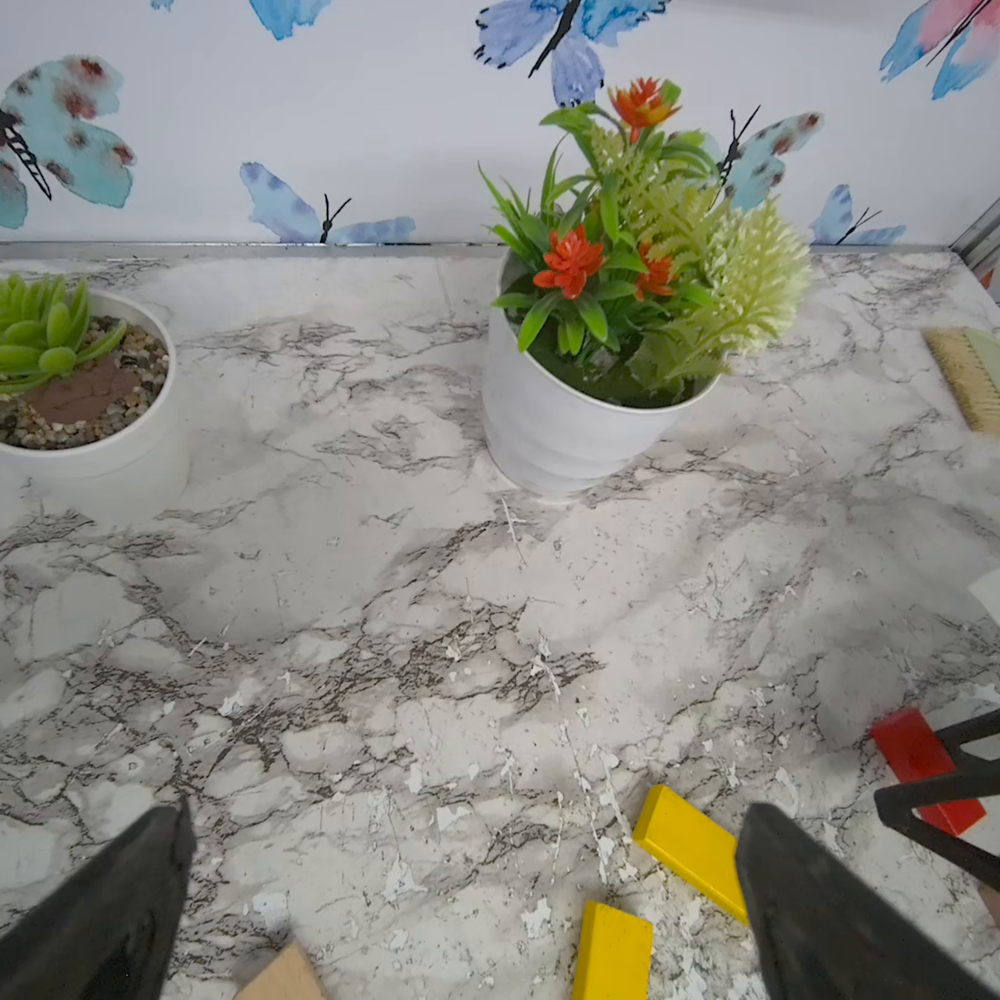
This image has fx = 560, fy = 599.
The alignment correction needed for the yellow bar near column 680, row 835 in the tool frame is five inches right and seven inches down.
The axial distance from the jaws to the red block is six inches.
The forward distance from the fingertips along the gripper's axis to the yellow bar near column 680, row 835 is five inches.
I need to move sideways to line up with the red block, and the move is ten inches right.
